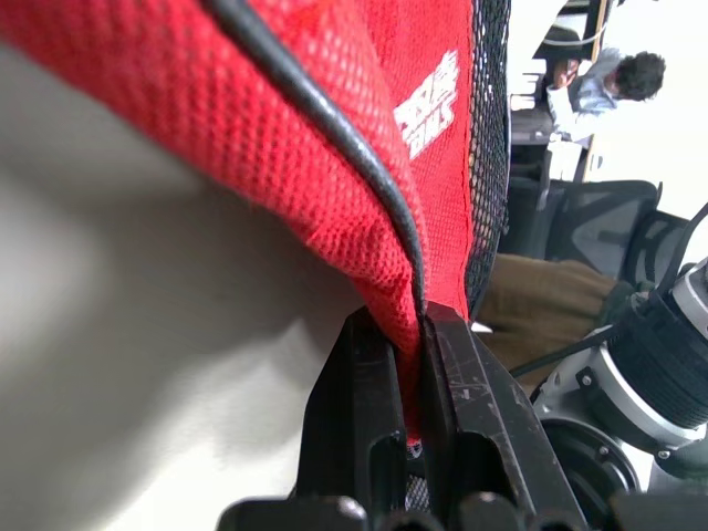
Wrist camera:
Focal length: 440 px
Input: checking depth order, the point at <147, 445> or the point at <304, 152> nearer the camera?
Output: The nearer one is the point at <304, 152>.
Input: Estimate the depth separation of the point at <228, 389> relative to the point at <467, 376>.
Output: Around 4.6 centimetres deeper.
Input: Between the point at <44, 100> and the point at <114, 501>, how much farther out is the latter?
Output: By about 3.2 centimetres.
